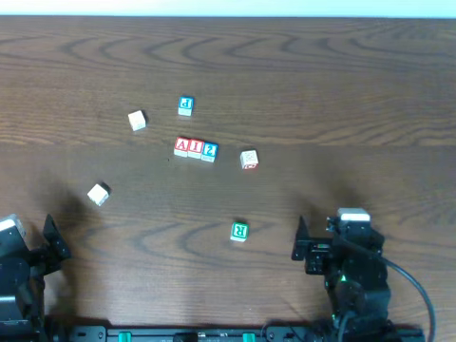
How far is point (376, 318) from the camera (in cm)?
59.4
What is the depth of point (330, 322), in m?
0.701
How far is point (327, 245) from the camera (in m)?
0.698
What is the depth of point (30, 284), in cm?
60.6
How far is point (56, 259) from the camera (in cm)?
73.0
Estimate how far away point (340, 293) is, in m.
0.609
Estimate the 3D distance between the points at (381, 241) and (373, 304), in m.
0.170
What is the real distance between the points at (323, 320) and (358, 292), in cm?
15.8
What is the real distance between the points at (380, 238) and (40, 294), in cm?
54.8
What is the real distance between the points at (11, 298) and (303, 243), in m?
0.454
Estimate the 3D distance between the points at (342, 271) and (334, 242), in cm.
11.6
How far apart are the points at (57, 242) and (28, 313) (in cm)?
13.6
